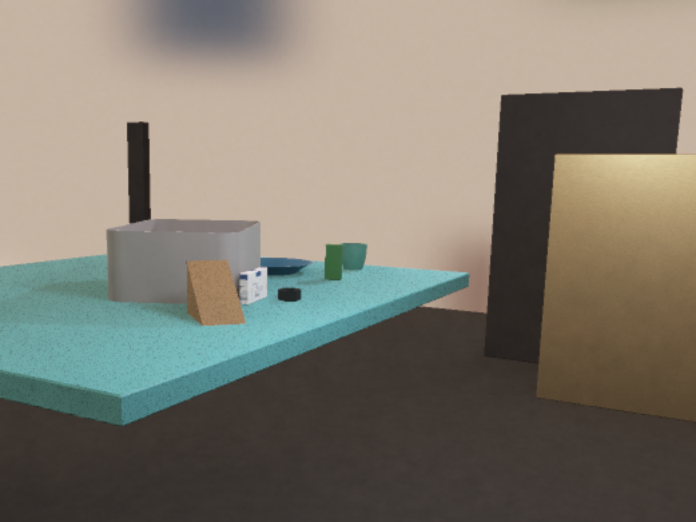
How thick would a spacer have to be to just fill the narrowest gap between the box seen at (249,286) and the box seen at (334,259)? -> approx. 23.7 centimeters
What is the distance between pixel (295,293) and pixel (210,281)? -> approx. 18.4 centimeters
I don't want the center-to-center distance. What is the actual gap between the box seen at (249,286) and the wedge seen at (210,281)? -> approx. 5.9 centimeters
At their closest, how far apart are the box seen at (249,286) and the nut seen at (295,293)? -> approx. 2.6 centimeters
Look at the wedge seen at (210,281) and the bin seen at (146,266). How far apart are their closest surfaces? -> approx. 5.3 centimeters
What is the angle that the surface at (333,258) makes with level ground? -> approx. 90°
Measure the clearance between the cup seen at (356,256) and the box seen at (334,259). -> approx. 12.8 centimeters
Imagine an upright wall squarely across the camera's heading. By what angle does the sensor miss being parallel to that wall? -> approx. 6°
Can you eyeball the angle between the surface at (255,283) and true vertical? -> approx. 0°
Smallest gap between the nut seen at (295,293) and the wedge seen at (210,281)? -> approx. 12.4 centimeters
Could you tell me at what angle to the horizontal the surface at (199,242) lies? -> approx. 90°
